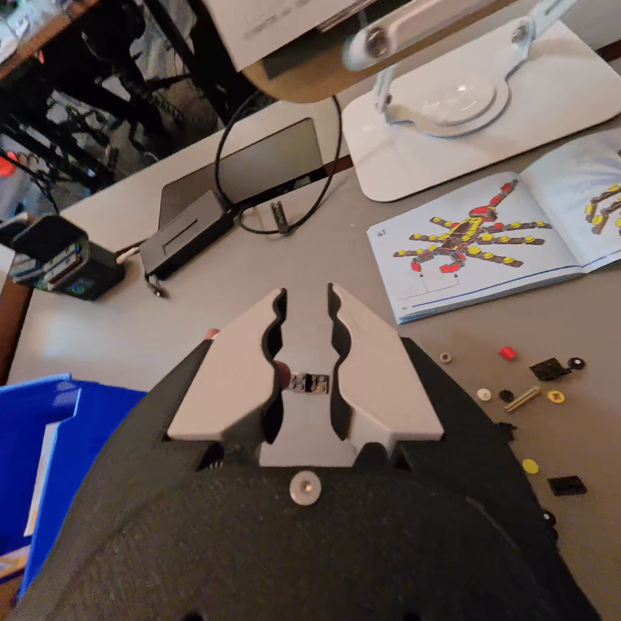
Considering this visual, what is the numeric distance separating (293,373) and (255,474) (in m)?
0.19

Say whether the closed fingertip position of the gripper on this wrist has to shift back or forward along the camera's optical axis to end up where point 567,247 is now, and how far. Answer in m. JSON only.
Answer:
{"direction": "forward", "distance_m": 0.042}

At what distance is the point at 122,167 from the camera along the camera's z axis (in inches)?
76.29

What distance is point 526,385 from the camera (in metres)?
0.18

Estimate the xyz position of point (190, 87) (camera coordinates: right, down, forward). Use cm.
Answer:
(-92.1, -170.4, 199.1)

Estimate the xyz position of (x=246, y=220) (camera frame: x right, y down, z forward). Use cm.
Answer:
(-8.0, -11.4, 32.7)

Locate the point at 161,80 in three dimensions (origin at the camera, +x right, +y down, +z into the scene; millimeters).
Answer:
(-1058, -1636, 1855)

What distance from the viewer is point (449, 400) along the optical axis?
72mm

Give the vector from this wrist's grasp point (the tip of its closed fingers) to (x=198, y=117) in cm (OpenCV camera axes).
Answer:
(-77.7, -131.9, 164.8)

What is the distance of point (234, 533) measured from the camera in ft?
0.15

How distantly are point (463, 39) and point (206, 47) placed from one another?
1.73 meters

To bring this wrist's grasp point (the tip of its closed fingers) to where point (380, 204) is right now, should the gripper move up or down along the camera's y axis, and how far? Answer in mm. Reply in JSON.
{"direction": "up", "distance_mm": 95}

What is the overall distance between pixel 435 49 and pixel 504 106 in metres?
0.13

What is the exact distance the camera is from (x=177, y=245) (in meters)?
0.32

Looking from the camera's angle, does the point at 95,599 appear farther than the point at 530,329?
No

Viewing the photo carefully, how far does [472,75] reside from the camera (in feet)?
0.87

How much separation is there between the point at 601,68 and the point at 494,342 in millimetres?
267

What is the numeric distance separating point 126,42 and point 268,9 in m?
1.66

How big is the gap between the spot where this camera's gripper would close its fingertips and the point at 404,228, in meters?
0.14

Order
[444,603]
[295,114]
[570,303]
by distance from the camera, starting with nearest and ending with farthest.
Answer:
[444,603], [570,303], [295,114]

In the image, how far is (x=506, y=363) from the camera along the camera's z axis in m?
0.19

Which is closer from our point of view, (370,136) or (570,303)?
(570,303)

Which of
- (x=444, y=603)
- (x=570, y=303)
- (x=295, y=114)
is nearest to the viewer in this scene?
(x=444, y=603)

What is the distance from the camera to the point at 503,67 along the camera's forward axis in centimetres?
26.1

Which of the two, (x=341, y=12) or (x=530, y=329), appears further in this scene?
(x=530, y=329)

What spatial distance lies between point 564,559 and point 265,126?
0.51 metres

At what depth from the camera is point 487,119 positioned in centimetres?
24.8
